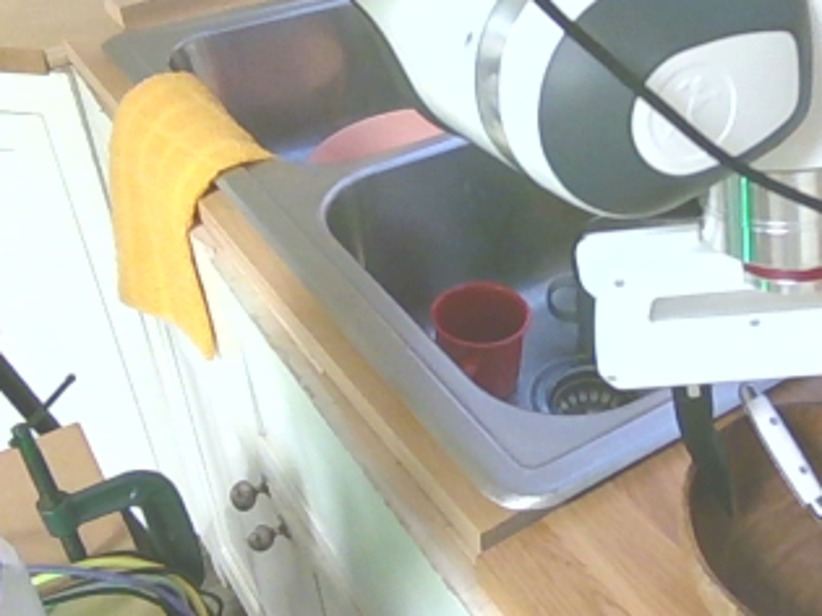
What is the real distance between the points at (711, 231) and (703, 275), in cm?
2.6
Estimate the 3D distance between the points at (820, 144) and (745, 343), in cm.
11.6
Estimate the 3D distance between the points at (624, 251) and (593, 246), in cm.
1.7
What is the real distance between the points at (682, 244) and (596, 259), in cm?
4.2
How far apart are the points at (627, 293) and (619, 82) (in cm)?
16.2
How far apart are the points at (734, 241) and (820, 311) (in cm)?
6.3
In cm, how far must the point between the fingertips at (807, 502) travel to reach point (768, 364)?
11.0
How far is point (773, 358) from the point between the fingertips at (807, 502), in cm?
11.2
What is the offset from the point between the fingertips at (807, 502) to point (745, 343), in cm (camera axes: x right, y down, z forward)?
-4.8, -9.1, -7.0
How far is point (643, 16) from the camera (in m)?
0.334
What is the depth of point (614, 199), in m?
0.360
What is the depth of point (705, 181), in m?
0.362
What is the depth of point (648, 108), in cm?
34.2
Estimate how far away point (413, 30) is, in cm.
42.1
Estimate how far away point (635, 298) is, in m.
0.480
